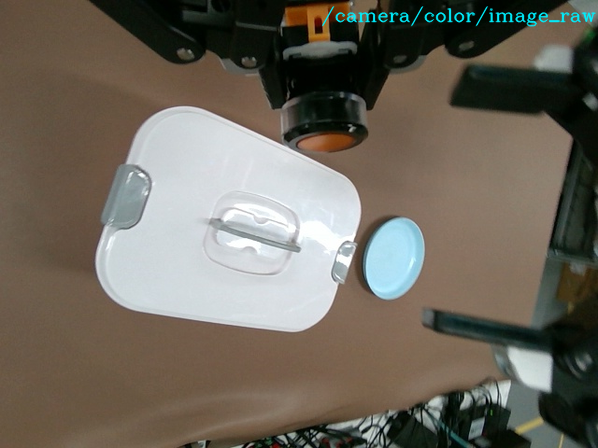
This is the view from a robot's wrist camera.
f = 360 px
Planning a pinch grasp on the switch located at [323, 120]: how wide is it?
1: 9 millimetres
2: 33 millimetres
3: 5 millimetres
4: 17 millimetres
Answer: 2
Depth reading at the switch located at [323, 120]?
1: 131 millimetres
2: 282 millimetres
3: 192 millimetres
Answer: 1
